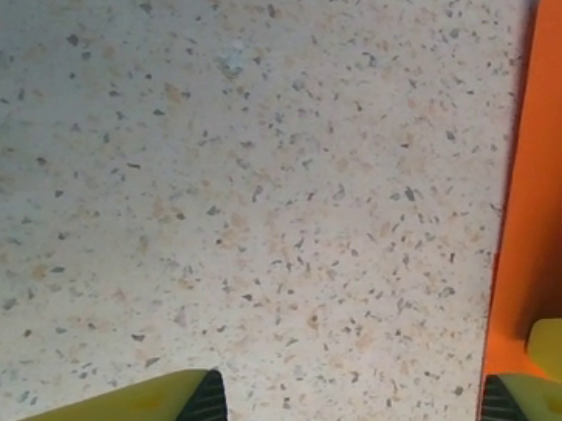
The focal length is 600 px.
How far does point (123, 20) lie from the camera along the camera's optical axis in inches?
6.02

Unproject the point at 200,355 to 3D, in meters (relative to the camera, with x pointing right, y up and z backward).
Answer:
(-0.021, -0.039, -0.169)

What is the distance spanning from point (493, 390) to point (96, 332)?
105 millimetres

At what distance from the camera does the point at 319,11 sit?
0.176m

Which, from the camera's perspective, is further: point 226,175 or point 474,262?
point 474,262

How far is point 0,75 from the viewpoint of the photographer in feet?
0.467

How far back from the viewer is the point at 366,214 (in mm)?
189

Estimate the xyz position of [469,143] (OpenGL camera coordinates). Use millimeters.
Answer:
(67, 24, -206)

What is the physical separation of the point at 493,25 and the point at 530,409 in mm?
168

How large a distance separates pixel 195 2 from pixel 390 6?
0.064 metres

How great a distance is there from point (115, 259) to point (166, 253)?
1.3 cm

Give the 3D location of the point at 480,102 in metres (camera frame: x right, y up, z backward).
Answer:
(0.071, 0.038, -0.207)

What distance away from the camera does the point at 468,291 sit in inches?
8.30

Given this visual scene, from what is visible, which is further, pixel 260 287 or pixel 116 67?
pixel 260 287

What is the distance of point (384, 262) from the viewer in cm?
19.4

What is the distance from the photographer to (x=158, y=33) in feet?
0.515

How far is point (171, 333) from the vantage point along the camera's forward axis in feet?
0.541

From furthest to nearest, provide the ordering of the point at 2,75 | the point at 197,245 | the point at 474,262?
the point at 474,262 > the point at 197,245 > the point at 2,75

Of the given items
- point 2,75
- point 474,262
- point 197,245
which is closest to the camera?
point 2,75

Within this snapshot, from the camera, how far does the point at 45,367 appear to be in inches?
5.99

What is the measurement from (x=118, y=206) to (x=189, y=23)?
51 mm

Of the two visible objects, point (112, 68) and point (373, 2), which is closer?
point (112, 68)

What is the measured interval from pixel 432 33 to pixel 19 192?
0.134 m
